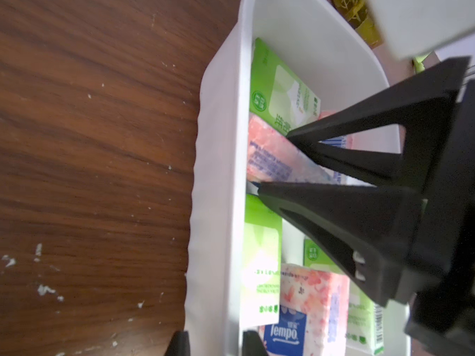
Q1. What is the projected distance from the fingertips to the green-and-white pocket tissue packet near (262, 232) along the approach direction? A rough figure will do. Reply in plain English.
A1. 6 cm forward.

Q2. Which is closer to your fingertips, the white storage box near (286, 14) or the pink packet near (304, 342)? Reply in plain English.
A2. Nearer: the pink packet

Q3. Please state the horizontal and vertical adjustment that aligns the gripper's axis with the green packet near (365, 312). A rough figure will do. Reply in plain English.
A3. It's 10 cm to the right and 5 cm down in the gripper's frame.

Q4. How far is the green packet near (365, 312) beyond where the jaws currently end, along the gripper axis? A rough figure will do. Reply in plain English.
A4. Estimated 5 cm.

